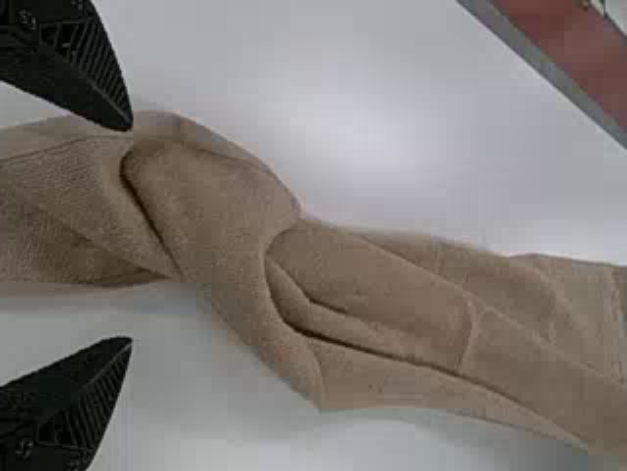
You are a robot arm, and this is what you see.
depth to the spot at pixel 24,334: 22.3 cm
the spot at pixel 500,103-the spot at pixel 604,138 closer to camera: the spot at pixel 500,103
farther object (the spot at pixel 516,69 | the spot at pixel 308,242): the spot at pixel 516,69
the spot at pixel 500,183 to the spot at pixel 604,138 straight line: 32.6 cm
